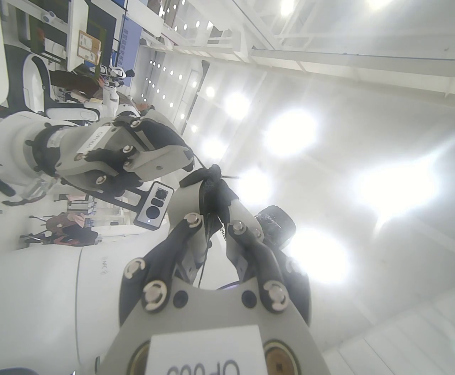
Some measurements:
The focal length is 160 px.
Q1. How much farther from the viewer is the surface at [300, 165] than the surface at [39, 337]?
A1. 3.03 metres.

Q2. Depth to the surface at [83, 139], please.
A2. 0.15 metres.

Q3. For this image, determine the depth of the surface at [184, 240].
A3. 0.08 metres.

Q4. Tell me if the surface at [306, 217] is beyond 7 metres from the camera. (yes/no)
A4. No.

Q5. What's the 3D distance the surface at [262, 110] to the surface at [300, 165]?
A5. 1.71 metres.

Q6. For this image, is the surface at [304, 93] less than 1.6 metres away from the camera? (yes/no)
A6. No.

